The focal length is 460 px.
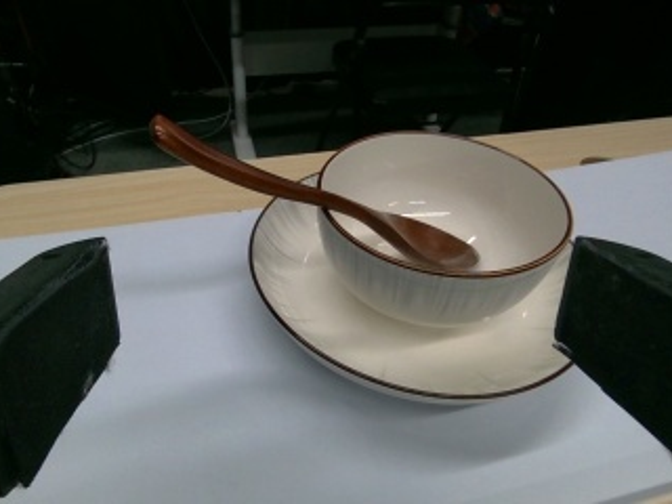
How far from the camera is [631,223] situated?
0.34 m

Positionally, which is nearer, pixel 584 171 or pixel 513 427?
pixel 513 427

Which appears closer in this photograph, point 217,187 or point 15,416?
point 15,416

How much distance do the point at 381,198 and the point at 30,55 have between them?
171.8 cm

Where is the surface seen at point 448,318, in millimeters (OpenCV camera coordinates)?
(47, 28, 196)

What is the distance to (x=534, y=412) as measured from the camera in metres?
0.22

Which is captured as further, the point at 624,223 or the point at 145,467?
the point at 624,223

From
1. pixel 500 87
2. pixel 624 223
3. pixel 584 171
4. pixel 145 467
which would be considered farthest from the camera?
pixel 500 87

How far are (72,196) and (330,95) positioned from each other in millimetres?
1827

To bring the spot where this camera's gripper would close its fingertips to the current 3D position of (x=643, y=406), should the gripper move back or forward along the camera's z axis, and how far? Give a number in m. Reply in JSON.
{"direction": "back", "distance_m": 0.035}

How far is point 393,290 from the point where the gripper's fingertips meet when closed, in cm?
8.0

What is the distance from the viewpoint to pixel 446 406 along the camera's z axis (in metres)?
0.21

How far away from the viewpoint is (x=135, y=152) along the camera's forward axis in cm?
160.2

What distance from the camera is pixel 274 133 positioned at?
173.9 centimetres

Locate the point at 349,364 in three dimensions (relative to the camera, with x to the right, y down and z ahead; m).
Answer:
(0.006, 0.052, 0.212)

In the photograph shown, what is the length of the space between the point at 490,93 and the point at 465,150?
3.207 ft

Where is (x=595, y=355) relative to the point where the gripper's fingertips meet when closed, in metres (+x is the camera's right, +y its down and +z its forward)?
(0.046, 0.013, -0.025)

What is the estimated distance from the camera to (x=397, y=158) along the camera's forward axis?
0.835 ft

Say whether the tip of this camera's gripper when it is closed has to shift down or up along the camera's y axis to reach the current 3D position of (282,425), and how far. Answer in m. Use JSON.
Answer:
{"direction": "down", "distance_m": 0.070}

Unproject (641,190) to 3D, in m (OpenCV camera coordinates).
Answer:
(0.239, -0.049, 0.373)

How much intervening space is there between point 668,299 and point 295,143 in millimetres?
1676

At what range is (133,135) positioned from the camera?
66.68 inches

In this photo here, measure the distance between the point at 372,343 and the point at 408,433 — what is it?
45 millimetres

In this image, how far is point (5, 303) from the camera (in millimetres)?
63

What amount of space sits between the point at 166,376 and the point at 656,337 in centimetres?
19.4

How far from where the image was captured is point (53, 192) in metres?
0.35

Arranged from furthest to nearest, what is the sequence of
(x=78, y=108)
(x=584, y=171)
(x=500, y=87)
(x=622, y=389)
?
1. (x=78, y=108)
2. (x=500, y=87)
3. (x=584, y=171)
4. (x=622, y=389)
